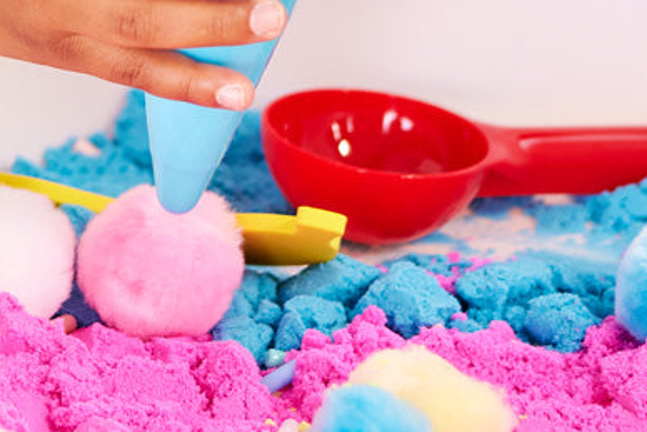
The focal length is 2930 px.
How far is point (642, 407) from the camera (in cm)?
86.5
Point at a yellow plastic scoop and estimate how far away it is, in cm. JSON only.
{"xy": [252, 224], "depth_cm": 93.8}
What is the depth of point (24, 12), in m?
0.84
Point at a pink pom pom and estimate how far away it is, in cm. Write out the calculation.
Position in the image: (160, 264)
Endpoints: (77, 267), (242, 261)
Span in the image = sqrt((242 - 77)**2 + (267 - 261)**2) = 165 px
Physical span ~ 5.0 cm
Distance from the camera = focal length * physical span / span in the image = 2930 * 5.0 / 165 = 88.8 cm
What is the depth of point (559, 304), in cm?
91.4
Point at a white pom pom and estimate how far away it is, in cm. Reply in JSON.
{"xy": [10, 254], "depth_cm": 89.0}
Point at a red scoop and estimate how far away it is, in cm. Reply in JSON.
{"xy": [472, 159], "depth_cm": 99.3}
